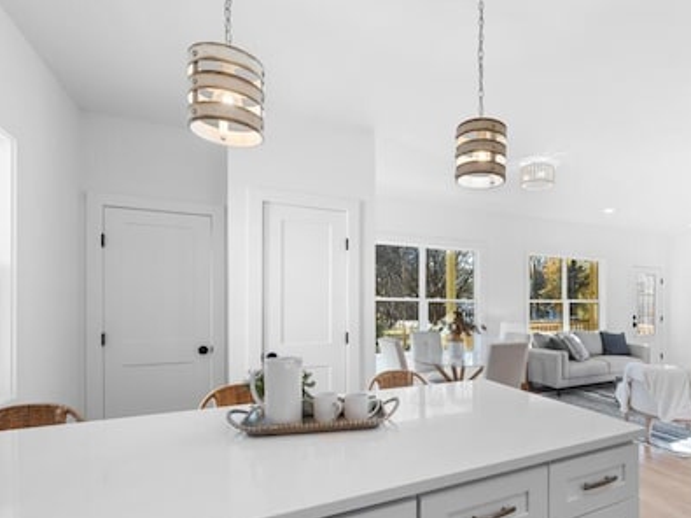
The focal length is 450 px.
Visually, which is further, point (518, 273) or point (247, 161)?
point (518, 273)

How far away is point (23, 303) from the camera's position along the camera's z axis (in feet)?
8.69

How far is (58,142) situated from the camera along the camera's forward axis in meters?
3.21

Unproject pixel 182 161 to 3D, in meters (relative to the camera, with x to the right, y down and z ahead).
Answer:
(-1.22, -0.75, 3.91)

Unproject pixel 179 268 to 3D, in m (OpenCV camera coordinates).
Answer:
(-1.23, 0.09, 3.81)

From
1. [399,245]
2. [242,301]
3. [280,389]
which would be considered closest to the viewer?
[280,389]

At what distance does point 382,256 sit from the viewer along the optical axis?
6.22 metres

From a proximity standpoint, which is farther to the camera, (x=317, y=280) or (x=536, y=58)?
(x=317, y=280)

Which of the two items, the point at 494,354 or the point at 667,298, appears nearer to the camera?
the point at 494,354

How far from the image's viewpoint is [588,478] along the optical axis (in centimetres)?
117

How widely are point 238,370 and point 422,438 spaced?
7.89 ft

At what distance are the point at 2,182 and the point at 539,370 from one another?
582 cm

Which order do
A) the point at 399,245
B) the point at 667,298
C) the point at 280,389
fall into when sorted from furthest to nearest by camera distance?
the point at 667,298 → the point at 399,245 → the point at 280,389

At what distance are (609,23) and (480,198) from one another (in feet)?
12.8

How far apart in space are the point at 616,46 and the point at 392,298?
436cm

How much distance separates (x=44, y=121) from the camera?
298 cm

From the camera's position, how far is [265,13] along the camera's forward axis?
232 cm

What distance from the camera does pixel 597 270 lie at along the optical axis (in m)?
7.24

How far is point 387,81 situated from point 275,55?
2.19 ft

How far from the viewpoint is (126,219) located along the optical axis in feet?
12.2

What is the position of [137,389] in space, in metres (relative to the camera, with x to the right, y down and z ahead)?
(-1.50, 0.99, 3.66)

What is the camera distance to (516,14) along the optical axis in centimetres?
207

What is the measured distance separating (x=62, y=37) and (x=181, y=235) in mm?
1476
